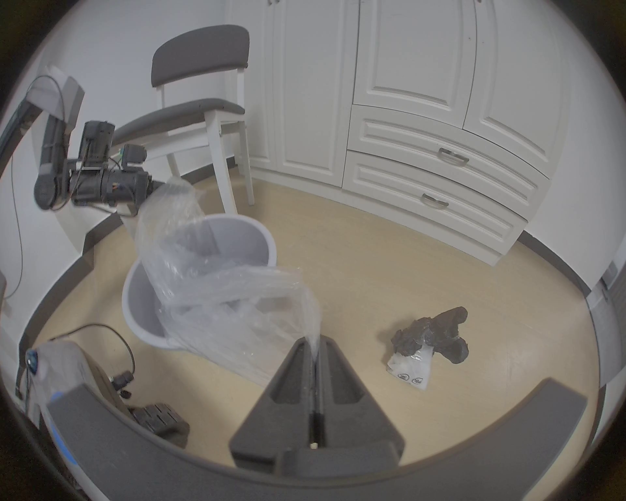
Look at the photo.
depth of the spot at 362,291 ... 453 millimeters
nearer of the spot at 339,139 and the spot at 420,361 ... The spot at 420,361
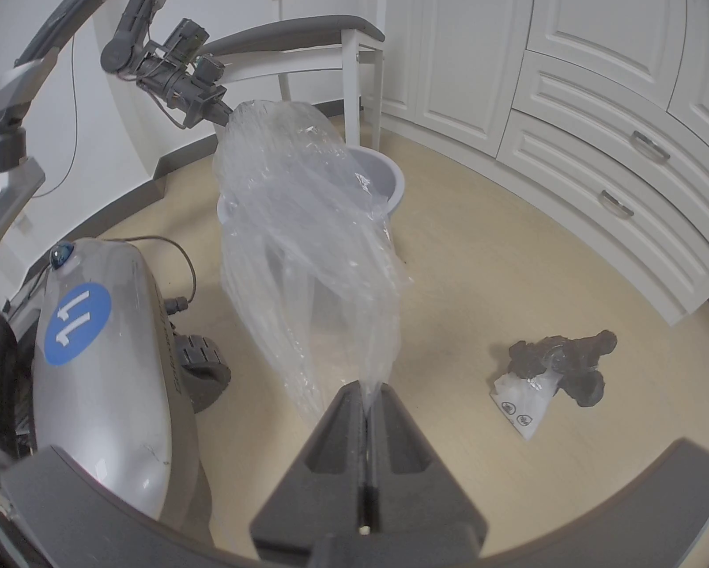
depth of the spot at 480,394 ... 318 millimeters
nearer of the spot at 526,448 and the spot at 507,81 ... The spot at 526,448
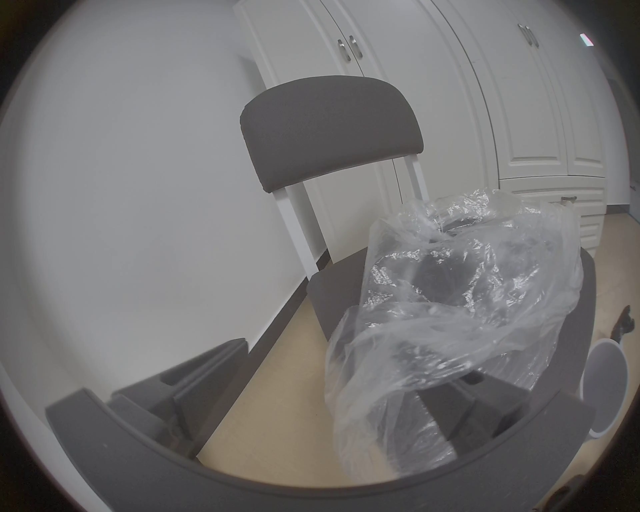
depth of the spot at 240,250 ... 689 millimeters
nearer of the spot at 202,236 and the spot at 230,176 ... The spot at 202,236
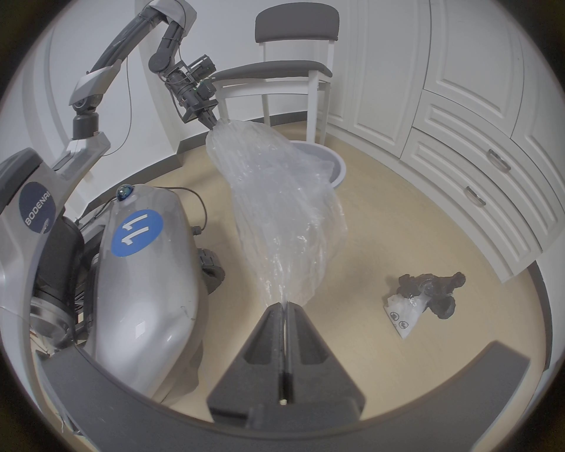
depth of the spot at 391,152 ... 651 millimeters
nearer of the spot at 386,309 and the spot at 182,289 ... The spot at 182,289
